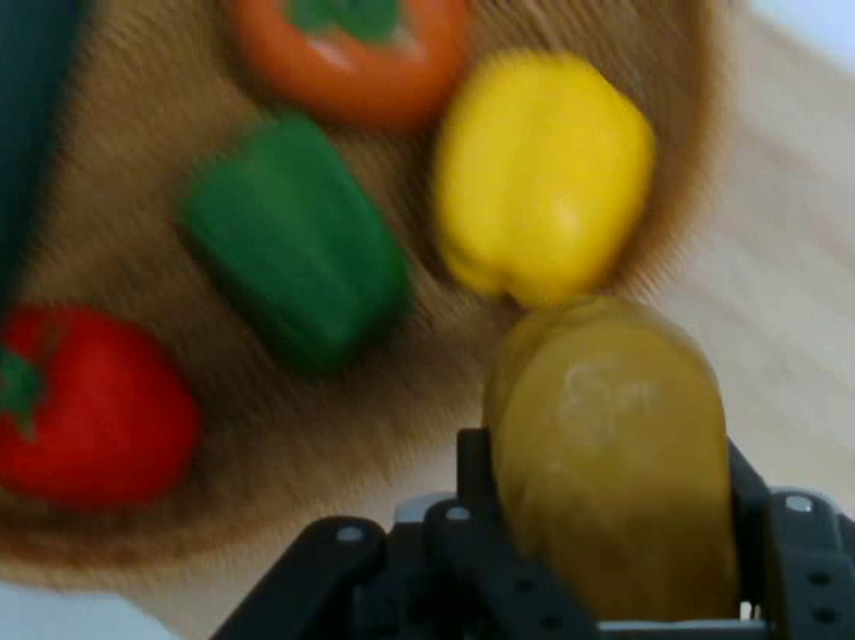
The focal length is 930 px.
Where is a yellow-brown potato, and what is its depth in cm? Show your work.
Location: (614, 462)
Endpoints: (494, 477), (729, 448)
Span in the image = √((729 − 494)² + (477 − 448)²) = 237 px
Actual span ≈ 4.1 cm
Distance = focal length × actual span ÷ span in the image = 930 × 4.1 ÷ 237 = 16.1 cm
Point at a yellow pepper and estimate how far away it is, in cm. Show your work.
Location: (545, 169)
Endpoints: (508, 293), (573, 56)
Span in the image = √((573 − 508)² + (293 − 56)²) = 246 px
Actual span ≈ 9.2 cm
Distance = focal length × actual span ÷ span in the image = 930 × 9.2 ÷ 246 = 34.8 cm
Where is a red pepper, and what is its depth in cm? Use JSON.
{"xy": [79, 407], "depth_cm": 31.2}
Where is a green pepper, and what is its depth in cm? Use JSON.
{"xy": [292, 257], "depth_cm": 33.0}
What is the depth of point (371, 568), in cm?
14.0
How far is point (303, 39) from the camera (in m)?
0.335
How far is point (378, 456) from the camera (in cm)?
34.0
